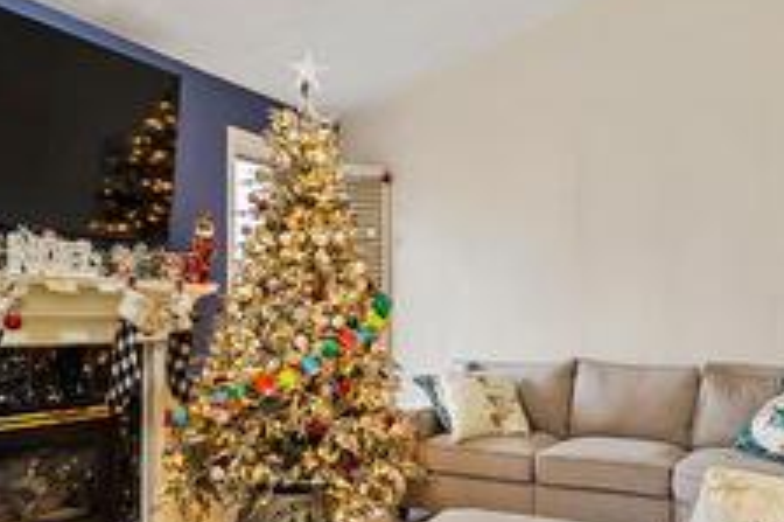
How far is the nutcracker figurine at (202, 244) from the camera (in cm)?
419.5
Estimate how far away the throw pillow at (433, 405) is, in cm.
441.8
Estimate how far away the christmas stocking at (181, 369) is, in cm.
408.6
